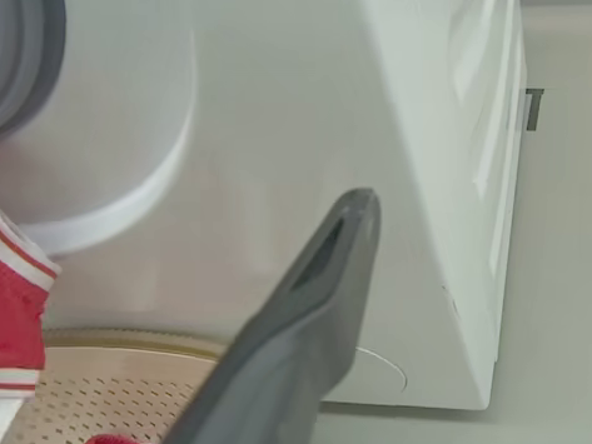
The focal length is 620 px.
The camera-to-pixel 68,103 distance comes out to 33.9 centimeters.
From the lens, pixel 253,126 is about 28.2 centimeters away.
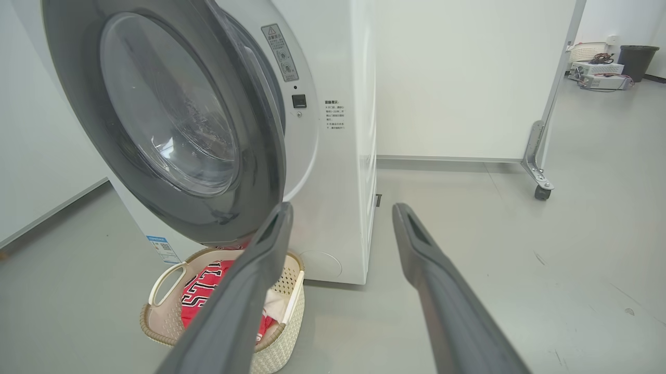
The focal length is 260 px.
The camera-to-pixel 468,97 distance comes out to 87.9 centimeters.
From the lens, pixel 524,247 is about 69.8 centimeters away.
